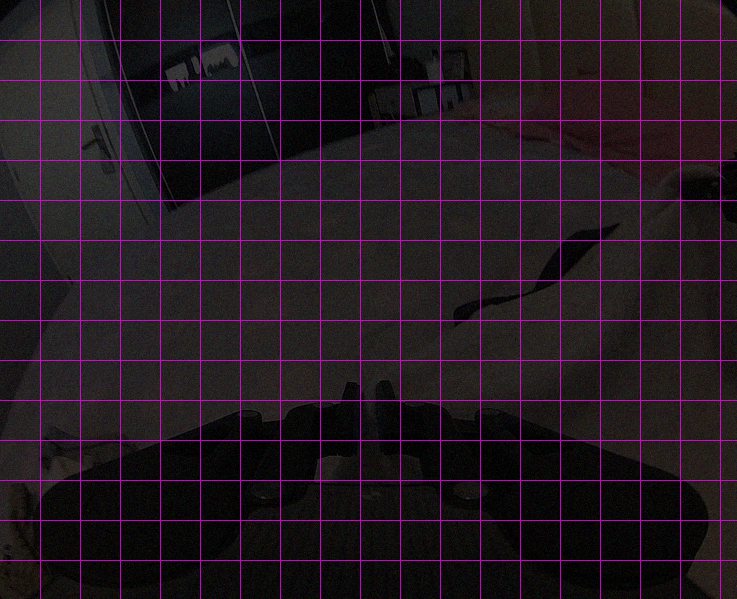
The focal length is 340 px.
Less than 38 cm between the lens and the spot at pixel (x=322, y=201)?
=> No
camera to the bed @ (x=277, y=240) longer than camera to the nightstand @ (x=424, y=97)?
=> No
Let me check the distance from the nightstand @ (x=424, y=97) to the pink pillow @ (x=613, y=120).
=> 103.8 cm
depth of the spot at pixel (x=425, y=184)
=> 69.9 cm
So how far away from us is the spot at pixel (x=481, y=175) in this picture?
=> 67.8 cm
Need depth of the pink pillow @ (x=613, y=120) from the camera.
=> 61.5 cm
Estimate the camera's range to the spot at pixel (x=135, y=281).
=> 71.1 cm
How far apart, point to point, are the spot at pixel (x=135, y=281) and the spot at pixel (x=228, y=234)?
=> 27.8 cm
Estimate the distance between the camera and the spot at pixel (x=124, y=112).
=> 136.5 cm
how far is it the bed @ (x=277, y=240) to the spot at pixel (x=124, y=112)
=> 175.6 cm
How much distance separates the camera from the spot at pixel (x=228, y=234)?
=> 74.5 cm
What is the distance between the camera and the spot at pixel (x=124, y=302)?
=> 64.0 cm
